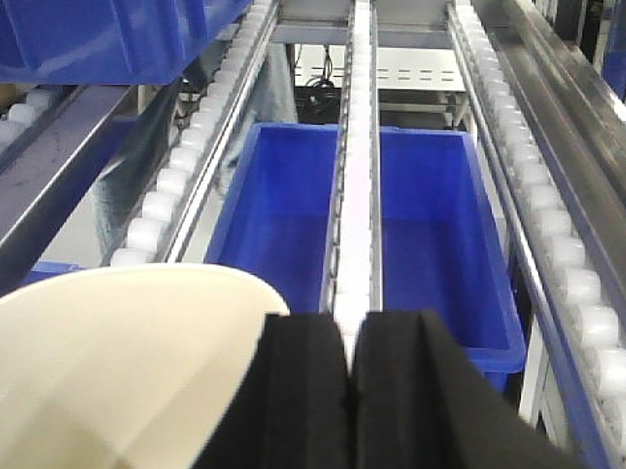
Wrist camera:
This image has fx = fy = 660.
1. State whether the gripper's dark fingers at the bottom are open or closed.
The gripper looks closed, with its fingers together.
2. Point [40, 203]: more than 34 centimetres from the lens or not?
yes
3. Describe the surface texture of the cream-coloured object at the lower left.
smooth and plain
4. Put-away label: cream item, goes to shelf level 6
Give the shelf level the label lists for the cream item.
level 6
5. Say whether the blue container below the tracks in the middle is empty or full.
empty
